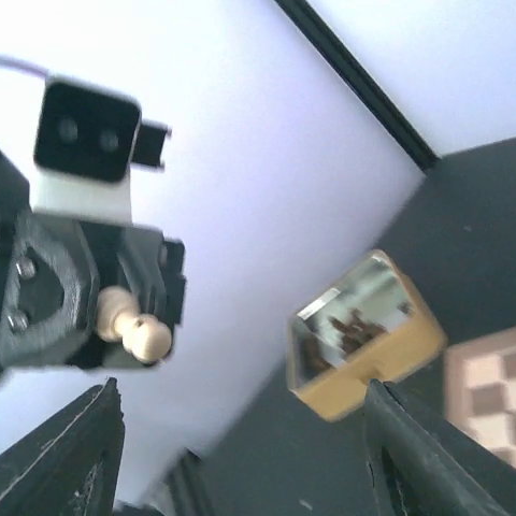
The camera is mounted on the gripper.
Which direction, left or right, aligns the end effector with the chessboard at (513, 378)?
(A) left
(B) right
(B) right
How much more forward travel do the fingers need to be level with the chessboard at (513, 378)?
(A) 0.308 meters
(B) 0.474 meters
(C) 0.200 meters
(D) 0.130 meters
(C) 0.200 meters
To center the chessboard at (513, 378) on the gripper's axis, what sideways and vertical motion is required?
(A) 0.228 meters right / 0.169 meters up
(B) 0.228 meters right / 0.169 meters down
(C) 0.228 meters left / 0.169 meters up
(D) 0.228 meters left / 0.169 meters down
(B) 0.228 meters right / 0.169 meters down
